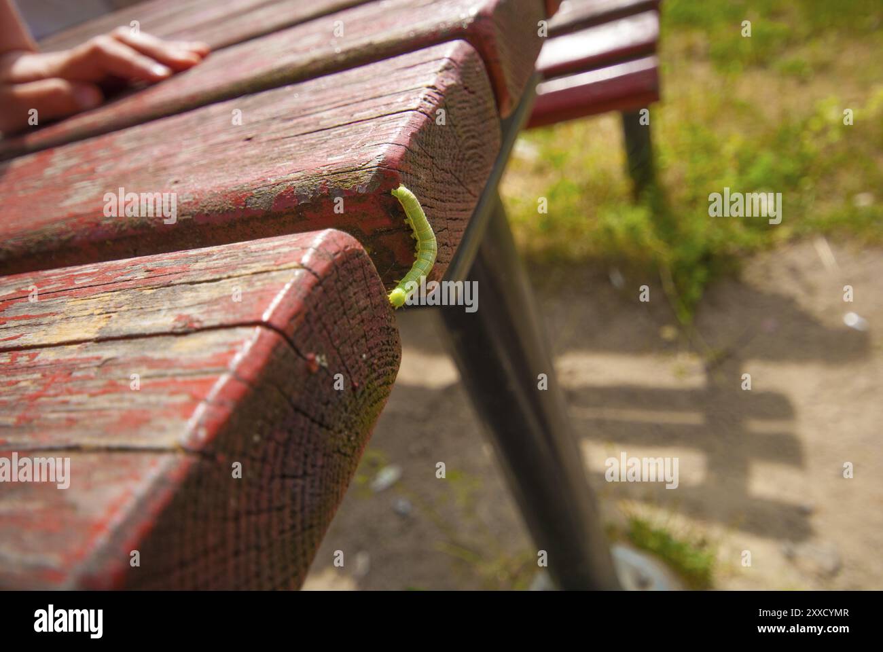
1. Guess how far the metal bench leg near (529, 413) is from the lens. In centimeters, please. Tell me briefly.
Maybe 83.0cm.
